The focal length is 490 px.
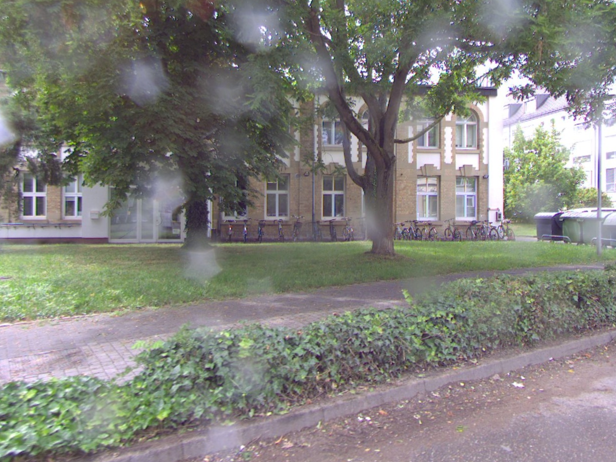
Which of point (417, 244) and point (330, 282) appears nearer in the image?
point (330, 282)

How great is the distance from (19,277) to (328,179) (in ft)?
70.5

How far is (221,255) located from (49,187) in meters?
14.7

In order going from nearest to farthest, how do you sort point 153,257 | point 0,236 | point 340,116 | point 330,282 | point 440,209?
point 330,282, point 340,116, point 153,257, point 0,236, point 440,209

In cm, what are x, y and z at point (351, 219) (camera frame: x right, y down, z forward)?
(222, -58, 2532)

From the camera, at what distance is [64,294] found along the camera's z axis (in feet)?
22.8

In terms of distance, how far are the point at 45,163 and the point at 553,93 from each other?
19035mm

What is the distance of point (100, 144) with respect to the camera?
11.7 meters

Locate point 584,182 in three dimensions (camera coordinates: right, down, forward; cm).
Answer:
(2582, -434, 4630)

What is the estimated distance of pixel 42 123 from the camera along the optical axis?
16.0 m

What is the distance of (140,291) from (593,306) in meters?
6.13

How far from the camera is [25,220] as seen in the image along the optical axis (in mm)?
22849

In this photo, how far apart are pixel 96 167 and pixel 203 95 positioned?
10.6 feet

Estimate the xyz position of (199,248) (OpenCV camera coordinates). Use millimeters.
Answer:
(-3419, 524, 15539)

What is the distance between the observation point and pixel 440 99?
9.16 metres

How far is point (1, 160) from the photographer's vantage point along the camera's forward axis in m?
16.0

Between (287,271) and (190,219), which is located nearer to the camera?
(287,271)

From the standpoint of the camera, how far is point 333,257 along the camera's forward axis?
11.7m

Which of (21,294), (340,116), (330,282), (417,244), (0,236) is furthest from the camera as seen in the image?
(0,236)

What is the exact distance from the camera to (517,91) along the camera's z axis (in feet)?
26.8

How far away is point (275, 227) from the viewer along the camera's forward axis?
81.3 ft

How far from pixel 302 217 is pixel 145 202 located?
776 cm
